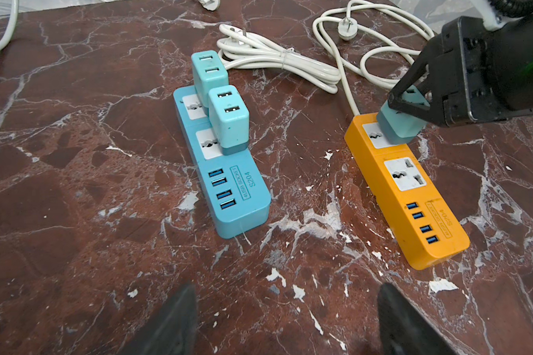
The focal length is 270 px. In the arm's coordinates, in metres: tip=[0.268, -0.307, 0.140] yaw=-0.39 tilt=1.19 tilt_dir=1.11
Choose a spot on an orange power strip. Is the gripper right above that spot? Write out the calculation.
Orange power strip: at (404, 179)
Spot straight below the gripper: (255, 345)
Offset right in the picture ≈ 0.138 m
Offset up in the picture ≈ 0.128 m
Picture right, in the arm's axes = (cos(yaw), sin(yaw)) = (cos(-0.39), sin(-0.39)) = (0.925, -0.380)
Picture up, in the arm's axes = (-sin(yaw), cos(yaw)) = (0.380, 0.925)
Move = offset right · picture right + offset up · picture up = 0.138 · (0.925, -0.380) + 0.128 · (0.380, 0.925) = (0.176, 0.066) m
Goal = tip + move = (0.268, -0.307) + (0.176, 0.066) = (0.444, -0.241) m
Distance to move = √(0.176² + 0.066²) = 0.188 m
Lined up (within 0.02 m)? 0.188 ≥ 0.02, so no
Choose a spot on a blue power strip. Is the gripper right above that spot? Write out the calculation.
Blue power strip: at (225, 174)
Spot straight below the gripper: (255, 345)
Offset right in the picture ≈ -0.038 m
Offset up in the picture ≈ 0.114 m
Picture right, in the arm's axes = (cos(yaw), sin(yaw)) = (cos(-0.39), sin(-0.39)) = (0.925, -0.380)
Picture up, in the arm's axes = (-sin(yaw), cos(yaw)) = (0.380, 0.925)
Move = offset right · picture right + offset up · picture up = -0.038 · (0.925, -0.380) + 0.114 · (0.380, 0.925) = (0.008, 0.120) m
Goal = tip + move = (0.268, -0.307) + (0.008, 0.120) = (0.276, -0.187) m
Distance to move = √(0.008² + 0.120²) = 0.120 m
Lined up (within 0.02 m)? 0.120 ≥ 0.02, so no
